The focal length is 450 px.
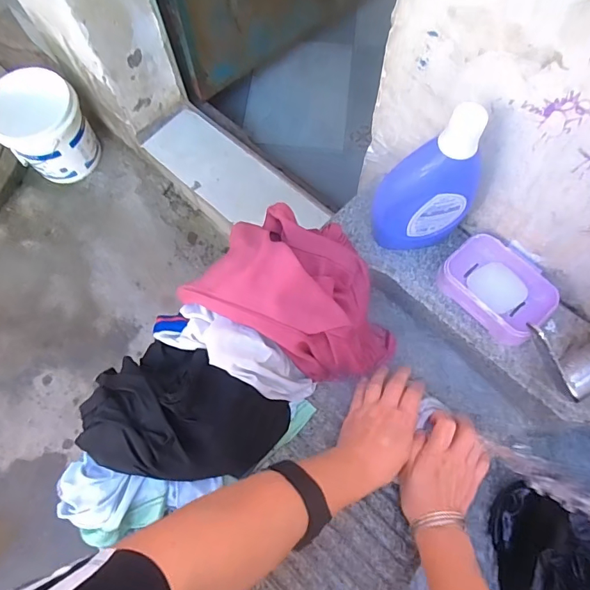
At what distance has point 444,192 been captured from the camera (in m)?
0.471

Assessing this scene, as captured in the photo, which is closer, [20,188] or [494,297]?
[494,297]

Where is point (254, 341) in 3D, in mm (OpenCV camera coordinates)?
(-41, 47, 461)

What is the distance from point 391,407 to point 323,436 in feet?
0.310

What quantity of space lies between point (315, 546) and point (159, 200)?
1280mm

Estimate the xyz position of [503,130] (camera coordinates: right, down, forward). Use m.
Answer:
(0.200, -0.158, 0.433)

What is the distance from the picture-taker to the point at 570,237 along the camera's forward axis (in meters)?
0.469

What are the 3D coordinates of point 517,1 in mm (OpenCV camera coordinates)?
(170, -225, 347)

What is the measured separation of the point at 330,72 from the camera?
1.602 meters

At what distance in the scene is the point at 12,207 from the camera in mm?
1526

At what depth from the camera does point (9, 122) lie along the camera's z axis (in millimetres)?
1352

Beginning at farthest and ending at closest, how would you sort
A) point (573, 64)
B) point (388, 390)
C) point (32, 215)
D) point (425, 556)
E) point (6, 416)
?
point (32, 215), point (6, 416), point (388, 390), point (425, 556), point (573, 64)

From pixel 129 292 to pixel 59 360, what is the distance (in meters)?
0.292

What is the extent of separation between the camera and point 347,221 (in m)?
0.587

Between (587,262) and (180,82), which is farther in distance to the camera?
(180,82)

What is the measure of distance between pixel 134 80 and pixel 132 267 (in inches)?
21.61

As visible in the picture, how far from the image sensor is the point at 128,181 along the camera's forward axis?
1.542 metres

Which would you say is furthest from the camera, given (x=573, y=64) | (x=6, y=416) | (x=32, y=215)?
(x=32, y=215)

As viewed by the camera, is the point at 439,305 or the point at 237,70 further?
the point at 237,70

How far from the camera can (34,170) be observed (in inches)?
59.53

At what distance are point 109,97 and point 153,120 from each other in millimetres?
165

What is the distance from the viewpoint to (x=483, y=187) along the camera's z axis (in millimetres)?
498

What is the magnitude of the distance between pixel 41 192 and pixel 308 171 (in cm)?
91.5
